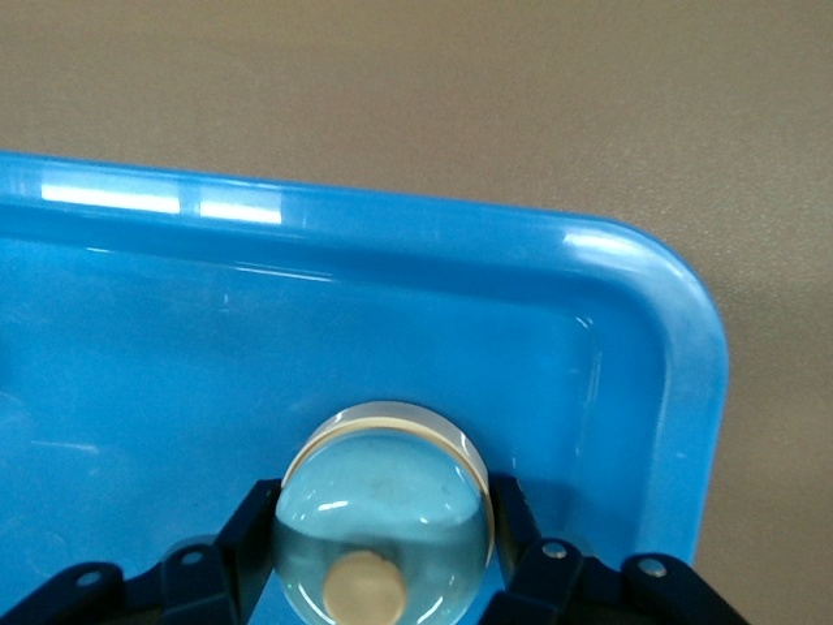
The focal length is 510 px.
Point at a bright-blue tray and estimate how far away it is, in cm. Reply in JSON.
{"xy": [391, 301], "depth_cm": 15.3}
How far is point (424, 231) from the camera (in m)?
0.121
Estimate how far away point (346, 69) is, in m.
0.152
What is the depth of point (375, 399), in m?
0.157
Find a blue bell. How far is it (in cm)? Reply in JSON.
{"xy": [385, 482], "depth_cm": 12.2}
